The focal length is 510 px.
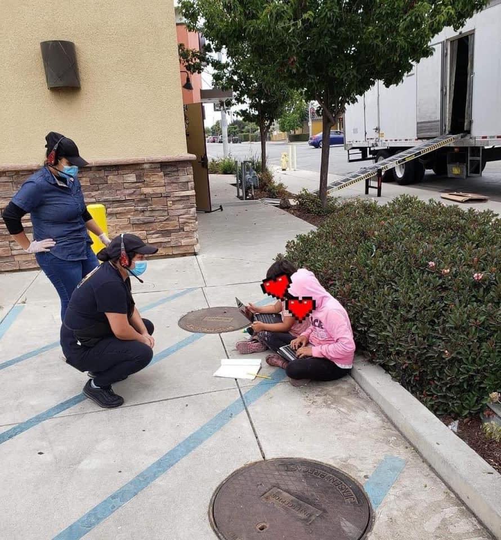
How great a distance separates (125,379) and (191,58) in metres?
13.2

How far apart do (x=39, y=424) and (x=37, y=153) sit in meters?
4.93

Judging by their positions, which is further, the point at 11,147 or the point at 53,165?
the point at 11,147

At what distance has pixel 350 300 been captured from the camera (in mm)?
4105

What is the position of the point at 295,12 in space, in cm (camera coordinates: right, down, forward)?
(76, -440, 864)

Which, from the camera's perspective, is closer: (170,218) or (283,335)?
(283,335)

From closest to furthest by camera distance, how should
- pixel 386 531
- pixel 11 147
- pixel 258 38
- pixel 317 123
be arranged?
pixel 386 531 < pixel 11 147 < pixel 258 38 < pixel 317 123

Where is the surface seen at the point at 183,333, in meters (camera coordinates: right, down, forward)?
(-0.64, 0.61, 4.86)

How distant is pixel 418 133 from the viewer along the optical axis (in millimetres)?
14125

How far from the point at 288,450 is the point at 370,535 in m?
0.74

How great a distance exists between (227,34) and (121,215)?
4.43 metres

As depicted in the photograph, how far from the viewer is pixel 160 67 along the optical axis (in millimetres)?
7207

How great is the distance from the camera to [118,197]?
7457 mm

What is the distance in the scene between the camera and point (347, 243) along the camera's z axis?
513 cm

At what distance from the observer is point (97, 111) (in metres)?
7.20

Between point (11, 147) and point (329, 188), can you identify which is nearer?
point (11, 147)

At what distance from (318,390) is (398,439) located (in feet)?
2.43

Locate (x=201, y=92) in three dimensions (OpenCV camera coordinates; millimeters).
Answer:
(-1550, -5652, 16141)

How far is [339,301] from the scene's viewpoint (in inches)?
165

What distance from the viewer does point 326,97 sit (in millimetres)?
10305

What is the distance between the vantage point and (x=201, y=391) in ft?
12.3

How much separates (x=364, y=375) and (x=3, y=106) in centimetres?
616

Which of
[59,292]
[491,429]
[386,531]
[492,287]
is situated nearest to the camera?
[386,531]
